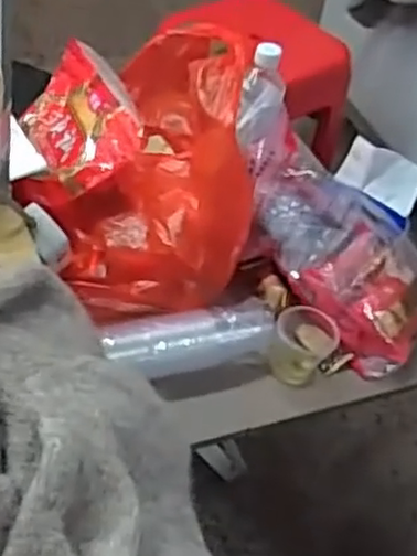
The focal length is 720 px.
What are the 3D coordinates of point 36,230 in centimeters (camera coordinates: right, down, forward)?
(-17.5, -4.9, 71.8)

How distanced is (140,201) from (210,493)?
0.706m

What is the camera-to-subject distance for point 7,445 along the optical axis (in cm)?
43.9

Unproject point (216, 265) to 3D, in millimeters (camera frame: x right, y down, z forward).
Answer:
(6, -13, 814)

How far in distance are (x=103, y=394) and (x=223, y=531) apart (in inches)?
33.57

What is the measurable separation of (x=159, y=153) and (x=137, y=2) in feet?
5.304

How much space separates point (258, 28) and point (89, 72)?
63.6cm

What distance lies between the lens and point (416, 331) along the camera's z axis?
888 millimetres

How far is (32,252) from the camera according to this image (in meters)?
0.675

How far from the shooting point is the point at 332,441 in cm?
142.8

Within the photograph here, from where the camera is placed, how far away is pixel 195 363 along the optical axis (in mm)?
792

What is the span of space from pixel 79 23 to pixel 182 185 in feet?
4.677

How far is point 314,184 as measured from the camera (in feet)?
3.005

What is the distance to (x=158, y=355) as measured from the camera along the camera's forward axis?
78.1 centimetres

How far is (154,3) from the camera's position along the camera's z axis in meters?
2.330

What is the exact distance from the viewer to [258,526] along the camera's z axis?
4.252 feet

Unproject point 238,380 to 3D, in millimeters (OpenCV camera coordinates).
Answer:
(31, 117, 835)
